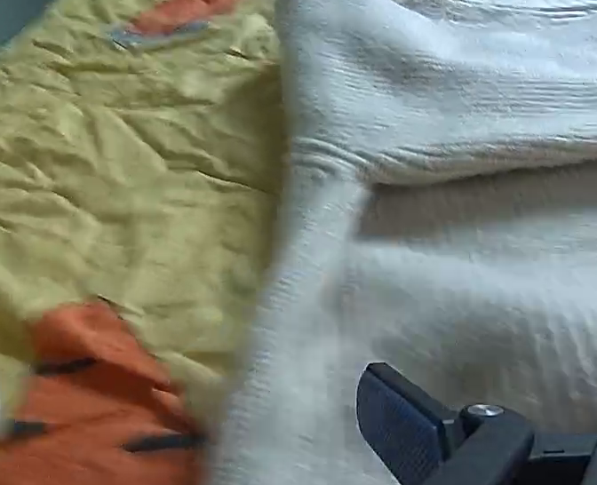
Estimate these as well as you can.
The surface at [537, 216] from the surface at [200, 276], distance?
12.4 centimetres
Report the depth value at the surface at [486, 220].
22.8 centimetres
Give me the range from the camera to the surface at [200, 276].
24.1 centimetres
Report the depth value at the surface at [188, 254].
25.2 centimetres
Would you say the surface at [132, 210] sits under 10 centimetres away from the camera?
No
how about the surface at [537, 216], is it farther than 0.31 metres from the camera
No
